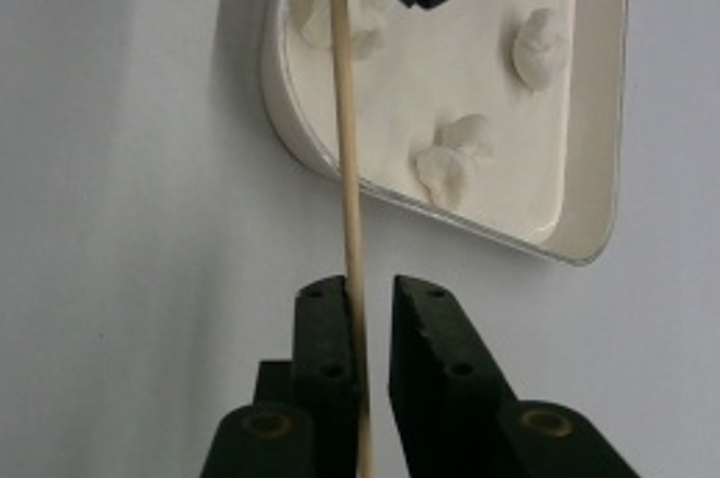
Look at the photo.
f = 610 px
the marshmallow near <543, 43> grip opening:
2.0 cm
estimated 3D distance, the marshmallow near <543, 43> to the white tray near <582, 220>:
6.4 cm
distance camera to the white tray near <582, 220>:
21.7 cm
